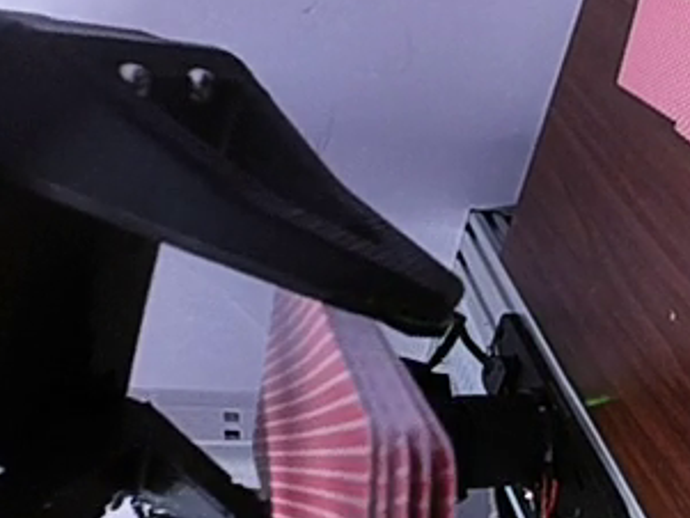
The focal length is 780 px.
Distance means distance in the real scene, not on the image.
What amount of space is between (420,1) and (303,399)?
46.5cm

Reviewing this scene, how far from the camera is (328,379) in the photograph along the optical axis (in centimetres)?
10.9

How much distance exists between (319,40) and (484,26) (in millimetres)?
123

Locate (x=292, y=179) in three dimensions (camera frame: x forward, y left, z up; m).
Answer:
(0.145, 0.010, 0.015)

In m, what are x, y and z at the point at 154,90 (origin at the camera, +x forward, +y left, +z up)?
(0.130, 0.033, 0.028)

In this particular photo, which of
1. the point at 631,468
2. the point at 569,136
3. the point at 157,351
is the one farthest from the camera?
the point at 157,351

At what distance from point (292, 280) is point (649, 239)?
0.339 meters

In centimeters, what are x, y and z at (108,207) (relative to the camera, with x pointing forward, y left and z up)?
(11.2, 3.5, 0.7)

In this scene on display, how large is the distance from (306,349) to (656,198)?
1.085 feet

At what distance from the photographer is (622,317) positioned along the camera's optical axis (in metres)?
0.431

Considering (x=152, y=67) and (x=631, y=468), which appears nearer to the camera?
(x=152, y=67)

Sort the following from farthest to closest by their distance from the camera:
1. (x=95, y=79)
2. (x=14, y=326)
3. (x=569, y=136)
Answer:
(x=569, y=136) > (x=14, y=326) > (x=95, y=79)

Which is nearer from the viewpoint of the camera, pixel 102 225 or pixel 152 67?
pixel 152 67

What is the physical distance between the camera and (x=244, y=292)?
0.671m

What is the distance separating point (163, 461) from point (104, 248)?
50mm

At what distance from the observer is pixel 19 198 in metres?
0.130

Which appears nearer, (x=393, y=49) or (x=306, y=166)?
(x=306, y=166)

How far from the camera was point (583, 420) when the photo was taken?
46.6 centimetres

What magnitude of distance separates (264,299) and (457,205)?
0.607 ft

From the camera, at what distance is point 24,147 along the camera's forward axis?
11.0 cm

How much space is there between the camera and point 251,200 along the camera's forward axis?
0.113 m

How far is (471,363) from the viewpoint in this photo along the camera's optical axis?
2.070ft

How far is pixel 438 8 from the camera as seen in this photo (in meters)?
0.544
